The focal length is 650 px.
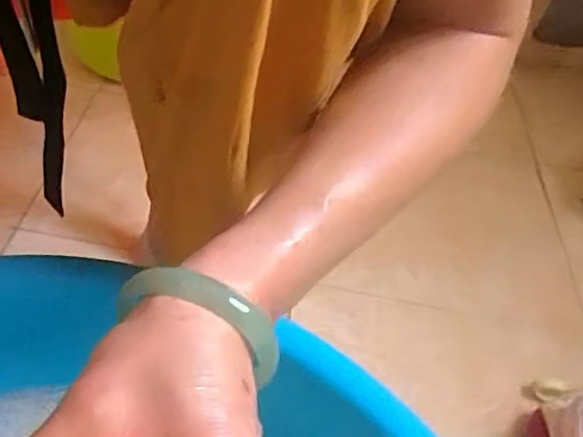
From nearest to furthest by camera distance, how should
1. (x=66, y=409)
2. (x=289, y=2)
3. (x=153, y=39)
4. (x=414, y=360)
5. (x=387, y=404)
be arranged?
(x=66, y=409), (x=289, y=2), (x=153, y=39), (x=387, y=404), (x=414, y=360)

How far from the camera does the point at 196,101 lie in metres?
0.301

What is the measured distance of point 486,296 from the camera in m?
0.735

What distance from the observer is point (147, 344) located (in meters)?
0.209

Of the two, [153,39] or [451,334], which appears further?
[451,334]

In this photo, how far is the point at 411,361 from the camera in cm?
65.1

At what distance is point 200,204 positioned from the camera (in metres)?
0.344

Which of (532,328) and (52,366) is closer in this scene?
(52,366)

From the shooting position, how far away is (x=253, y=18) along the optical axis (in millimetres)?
250

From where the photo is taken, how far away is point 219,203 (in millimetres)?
328

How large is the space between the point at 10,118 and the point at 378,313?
55.3cm

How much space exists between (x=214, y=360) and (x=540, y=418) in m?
0.447

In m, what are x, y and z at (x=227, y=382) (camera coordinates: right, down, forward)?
(-0.022, 0.055, 0.213)

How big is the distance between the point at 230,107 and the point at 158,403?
0.453 feet

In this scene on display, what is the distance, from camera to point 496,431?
23.08 inches

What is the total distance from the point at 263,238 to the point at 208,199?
0.089 metres

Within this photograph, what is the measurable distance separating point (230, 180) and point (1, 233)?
445 mm

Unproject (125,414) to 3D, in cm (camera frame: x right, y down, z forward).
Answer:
(-5.3, 6.2, 19.5)

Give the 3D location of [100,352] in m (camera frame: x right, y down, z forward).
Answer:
(-0.066, 0.046, 0.211)

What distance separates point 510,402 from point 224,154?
42.6cm

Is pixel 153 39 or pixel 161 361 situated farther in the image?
pixel 153 39

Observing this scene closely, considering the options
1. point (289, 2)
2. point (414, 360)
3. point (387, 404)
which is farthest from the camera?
point (414, 360)

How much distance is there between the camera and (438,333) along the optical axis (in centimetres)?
68.4
